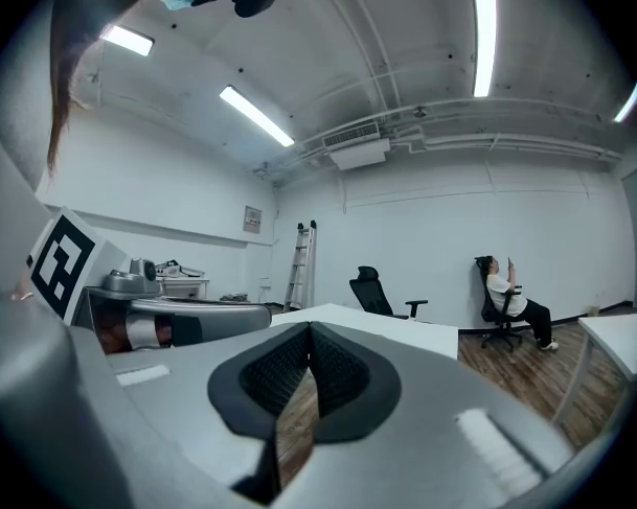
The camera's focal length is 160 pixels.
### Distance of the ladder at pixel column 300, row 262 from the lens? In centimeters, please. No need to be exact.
Close to 299cm.

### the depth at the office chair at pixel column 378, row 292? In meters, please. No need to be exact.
Close to 1.69m.

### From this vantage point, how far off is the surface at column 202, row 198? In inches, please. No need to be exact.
85in from the camera.

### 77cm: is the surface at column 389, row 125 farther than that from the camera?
Yep.

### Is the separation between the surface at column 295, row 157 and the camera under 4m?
Yep.

